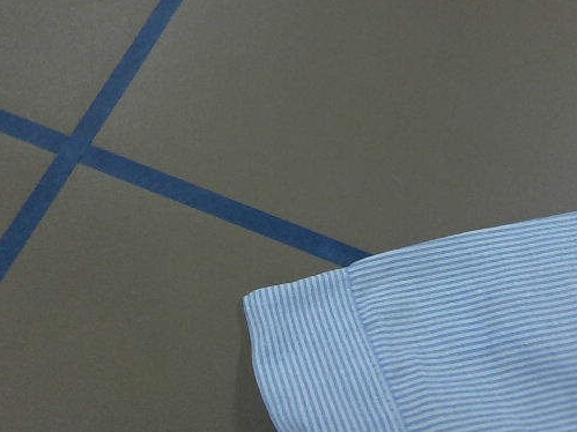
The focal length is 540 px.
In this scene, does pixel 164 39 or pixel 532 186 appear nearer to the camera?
pixel 532 186

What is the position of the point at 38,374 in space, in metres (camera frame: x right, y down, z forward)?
(-0.091, 0.058, 0.203)

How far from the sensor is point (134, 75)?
254mm

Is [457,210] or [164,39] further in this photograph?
[164,39]

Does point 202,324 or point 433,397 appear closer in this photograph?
point 433,397

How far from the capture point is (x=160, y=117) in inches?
9.65

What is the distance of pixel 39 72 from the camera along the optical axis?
0.829 ft

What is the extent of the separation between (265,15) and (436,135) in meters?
0.104

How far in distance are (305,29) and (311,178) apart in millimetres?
82

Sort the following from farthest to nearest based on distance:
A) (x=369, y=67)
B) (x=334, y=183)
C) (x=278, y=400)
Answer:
(x=369, y=67) → (x=334, y=183) → (x=278, y=400)

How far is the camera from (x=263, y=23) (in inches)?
10.50

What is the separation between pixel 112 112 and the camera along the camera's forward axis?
246 millimetres

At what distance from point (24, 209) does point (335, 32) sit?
163mm

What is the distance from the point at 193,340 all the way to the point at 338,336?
0.181 feet

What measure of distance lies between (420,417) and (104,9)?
233mm

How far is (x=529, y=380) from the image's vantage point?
197 millimetres

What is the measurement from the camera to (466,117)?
248mm

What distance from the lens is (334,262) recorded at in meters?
0.221

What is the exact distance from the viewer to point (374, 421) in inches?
7.11

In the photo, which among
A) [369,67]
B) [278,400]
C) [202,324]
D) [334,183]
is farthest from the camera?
[369,67]

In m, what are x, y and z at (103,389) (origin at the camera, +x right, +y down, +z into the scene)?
(-0.067, 0.064, 0.201)

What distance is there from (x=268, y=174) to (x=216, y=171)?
0.023 meters

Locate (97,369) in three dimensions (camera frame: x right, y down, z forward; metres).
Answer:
(-0.070, 0.057, 0.204)
